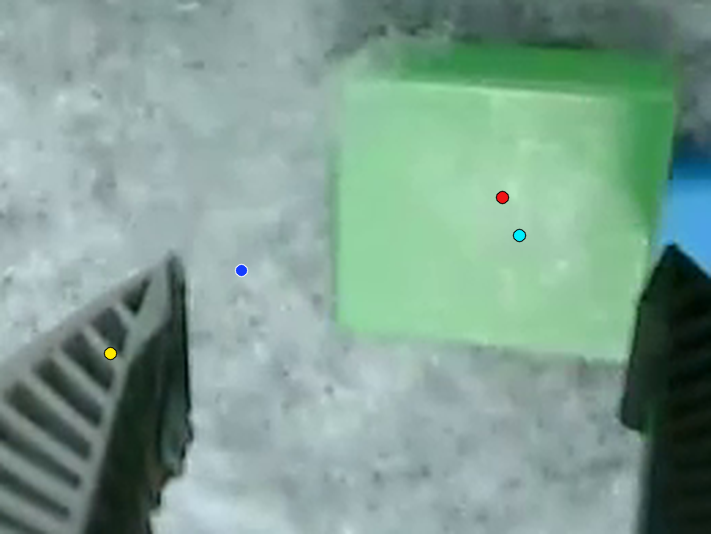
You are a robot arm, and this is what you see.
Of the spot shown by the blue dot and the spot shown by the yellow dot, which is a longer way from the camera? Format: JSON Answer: {"estimate": "spot shown by the blue dot"}
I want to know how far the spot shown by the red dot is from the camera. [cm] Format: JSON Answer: {"estimate_cm": 12.6}
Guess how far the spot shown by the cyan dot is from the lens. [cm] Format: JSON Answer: {"estimate_cm": 12.9}
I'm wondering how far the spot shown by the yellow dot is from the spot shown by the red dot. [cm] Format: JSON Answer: {"estimate_cm": 4.3}
